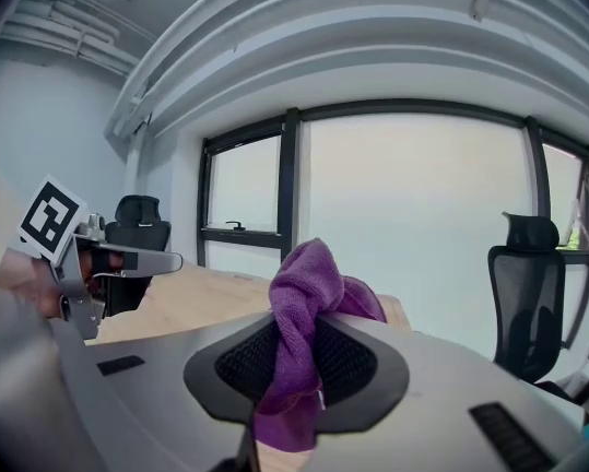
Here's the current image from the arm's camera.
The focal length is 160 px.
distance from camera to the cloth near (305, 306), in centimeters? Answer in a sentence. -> From the viewpoint of this photo, the cloth near (305, 306) is 10 cm away.
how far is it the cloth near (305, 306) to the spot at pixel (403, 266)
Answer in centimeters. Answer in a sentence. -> The spot at pixel (403, 266) lies at a distance from the cloth near (305, 306) of about 92 cm.
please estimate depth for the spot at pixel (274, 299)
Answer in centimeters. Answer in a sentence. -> The spot at pixel (274, 299) has a depth from the camera of 10 cm.
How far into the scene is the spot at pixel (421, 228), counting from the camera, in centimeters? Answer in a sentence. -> The distance between the lens and the spot at pixel (421, 228) is 73 cm.
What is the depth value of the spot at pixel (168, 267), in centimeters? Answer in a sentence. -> The spot at pixel (168, 267) appears at a camera distance of 17 cm.
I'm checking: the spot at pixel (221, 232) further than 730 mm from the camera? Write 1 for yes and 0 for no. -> 1
